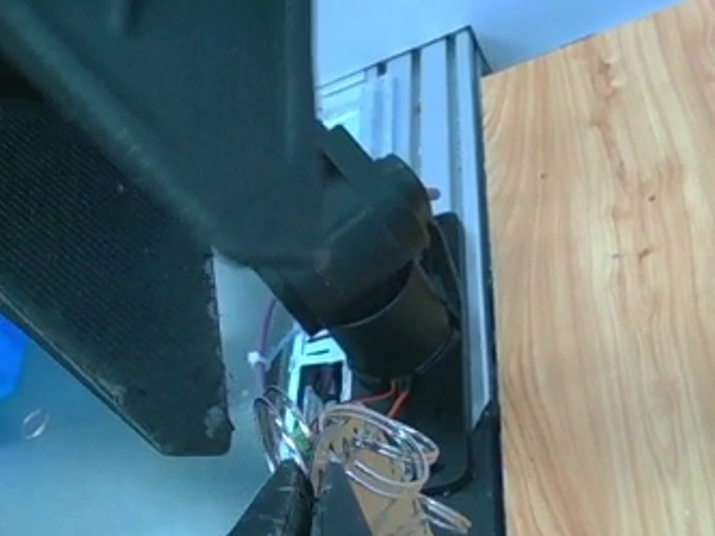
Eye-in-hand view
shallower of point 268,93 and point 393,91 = point 268,93
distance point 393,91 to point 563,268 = 26.3 cm
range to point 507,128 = 64.3 cm
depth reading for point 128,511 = 56.3 cm
